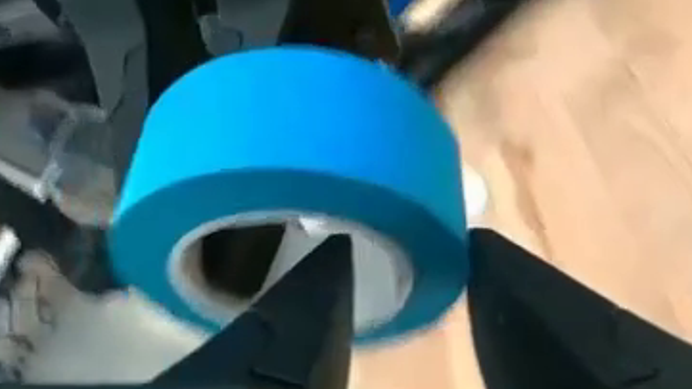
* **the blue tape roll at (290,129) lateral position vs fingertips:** 19 millimeters to the left
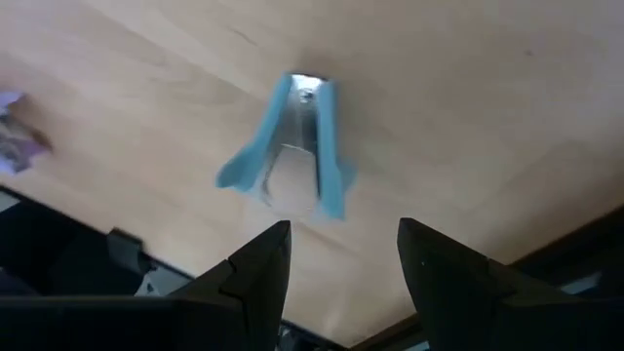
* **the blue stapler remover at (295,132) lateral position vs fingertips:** 17 millimeters to the left
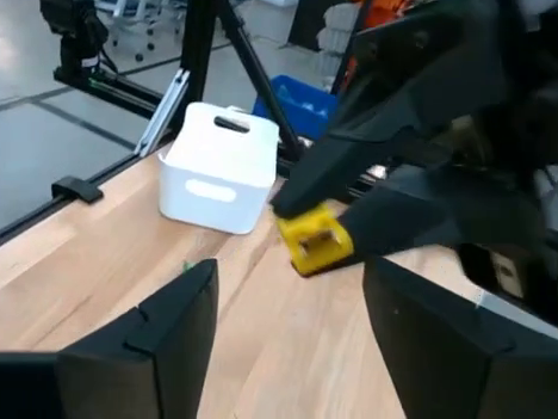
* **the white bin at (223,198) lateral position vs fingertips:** 46 millimeters to the left
